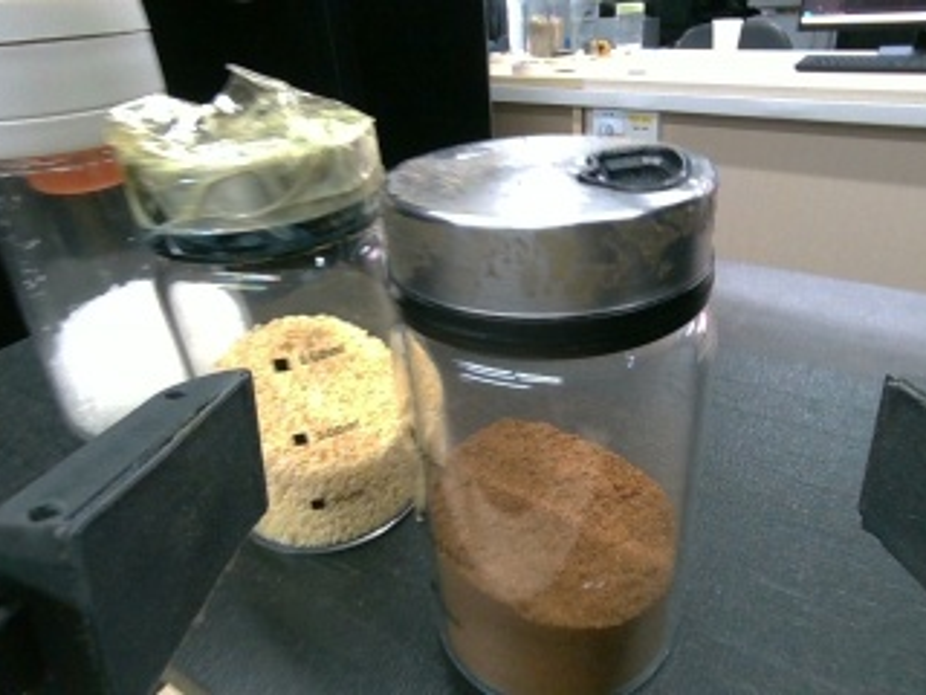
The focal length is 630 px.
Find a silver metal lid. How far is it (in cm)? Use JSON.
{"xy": [548, 224], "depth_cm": 8.2}
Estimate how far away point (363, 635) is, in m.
0.151
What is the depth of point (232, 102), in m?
0.134
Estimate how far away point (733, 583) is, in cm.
15.6
